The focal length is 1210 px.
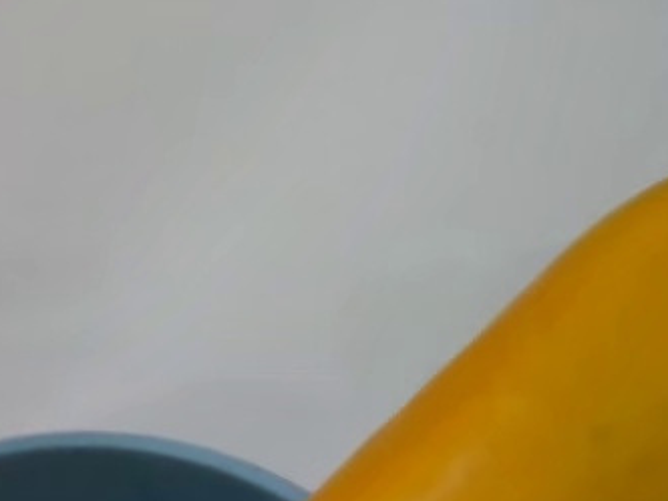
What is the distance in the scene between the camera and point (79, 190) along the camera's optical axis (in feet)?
1.576

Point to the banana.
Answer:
[532, 463]

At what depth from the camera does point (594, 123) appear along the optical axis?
1.422ft

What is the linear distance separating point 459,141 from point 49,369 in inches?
6.55

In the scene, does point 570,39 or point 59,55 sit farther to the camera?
point 59,55

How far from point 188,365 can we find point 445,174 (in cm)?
11.4

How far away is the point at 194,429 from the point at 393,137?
0.465ft

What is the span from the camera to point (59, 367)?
0.409 metres

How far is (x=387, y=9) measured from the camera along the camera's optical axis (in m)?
0.517

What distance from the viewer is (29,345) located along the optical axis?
1.383ft

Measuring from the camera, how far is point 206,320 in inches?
16.09

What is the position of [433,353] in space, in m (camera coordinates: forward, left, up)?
(0.375, -0.030, -0.031)

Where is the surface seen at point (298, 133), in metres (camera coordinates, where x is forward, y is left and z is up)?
(0.471, 0.014, 0.045)

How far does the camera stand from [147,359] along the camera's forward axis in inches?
15.85

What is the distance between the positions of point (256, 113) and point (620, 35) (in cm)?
14.0

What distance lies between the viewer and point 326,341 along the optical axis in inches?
15.29

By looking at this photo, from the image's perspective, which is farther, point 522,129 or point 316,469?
point 522,129
